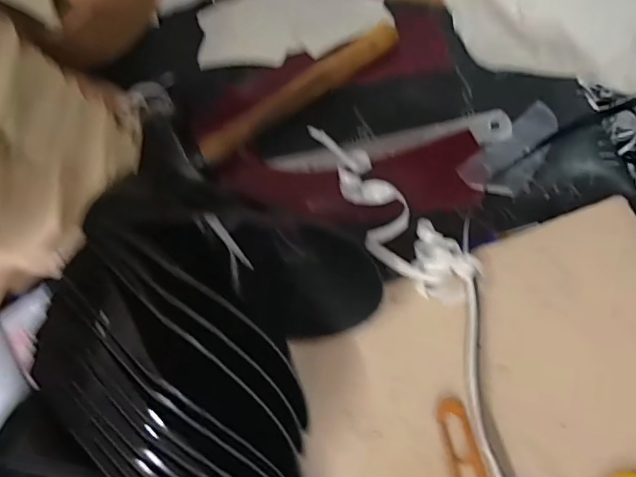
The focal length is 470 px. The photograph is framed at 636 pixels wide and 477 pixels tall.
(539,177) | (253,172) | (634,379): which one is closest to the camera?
(634,379)

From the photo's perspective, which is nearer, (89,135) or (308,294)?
(308,294)

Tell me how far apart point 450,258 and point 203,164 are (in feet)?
0.740

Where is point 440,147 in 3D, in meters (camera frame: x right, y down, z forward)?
(0.107, -0.079, 0.403)

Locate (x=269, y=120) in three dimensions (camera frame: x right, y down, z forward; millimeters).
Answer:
(-42, -104, 418)

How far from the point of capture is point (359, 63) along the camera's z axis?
0.421m

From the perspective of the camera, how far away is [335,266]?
35.0 centimetres

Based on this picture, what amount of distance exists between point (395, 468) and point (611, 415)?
0.497 feet

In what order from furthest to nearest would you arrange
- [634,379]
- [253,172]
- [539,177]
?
[253,172]
[539,177]
[634,379]

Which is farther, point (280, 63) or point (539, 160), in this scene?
point (280, 63)

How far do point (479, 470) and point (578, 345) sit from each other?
112 millimetres

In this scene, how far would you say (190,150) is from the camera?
42.1 cm

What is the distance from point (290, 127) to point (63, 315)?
0.235m

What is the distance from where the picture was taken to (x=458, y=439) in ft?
1.036

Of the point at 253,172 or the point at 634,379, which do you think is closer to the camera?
the point at 634,379

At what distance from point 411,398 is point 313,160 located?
0.704 feet

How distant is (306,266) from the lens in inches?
14.08

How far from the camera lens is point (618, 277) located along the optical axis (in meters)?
0.328

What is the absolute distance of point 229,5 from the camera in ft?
1.588

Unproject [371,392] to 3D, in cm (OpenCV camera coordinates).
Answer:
(3.8, 11.0, 33.4)

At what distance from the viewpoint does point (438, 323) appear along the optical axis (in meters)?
0.337

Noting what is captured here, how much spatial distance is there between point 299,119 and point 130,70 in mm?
178

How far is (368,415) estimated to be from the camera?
1.087 feet
